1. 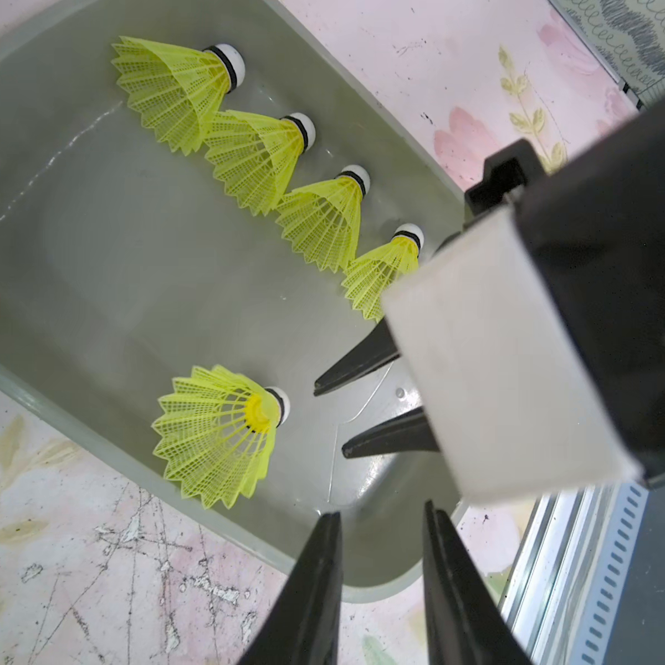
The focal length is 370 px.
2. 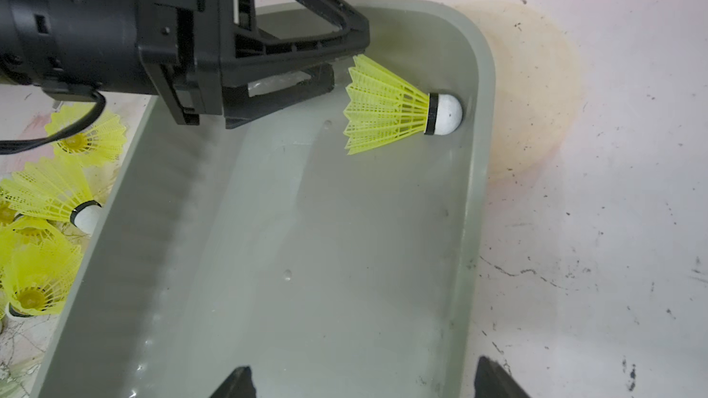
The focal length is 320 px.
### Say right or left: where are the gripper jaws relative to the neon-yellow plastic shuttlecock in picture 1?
right

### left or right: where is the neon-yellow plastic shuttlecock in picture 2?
left

